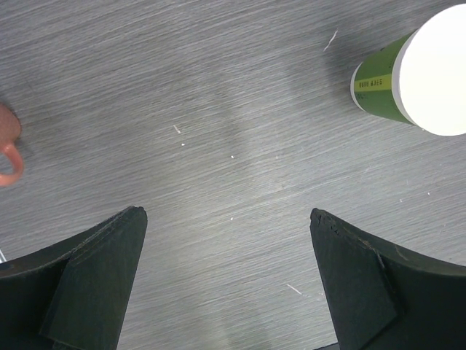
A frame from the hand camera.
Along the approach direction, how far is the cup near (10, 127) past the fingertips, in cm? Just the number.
13.6

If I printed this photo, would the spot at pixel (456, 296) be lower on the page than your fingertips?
yes

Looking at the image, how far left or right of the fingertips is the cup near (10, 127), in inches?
left 8.5

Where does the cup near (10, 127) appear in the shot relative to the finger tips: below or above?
above

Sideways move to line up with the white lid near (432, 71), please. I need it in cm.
right 14.5

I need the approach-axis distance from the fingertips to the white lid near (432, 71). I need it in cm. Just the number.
10.2

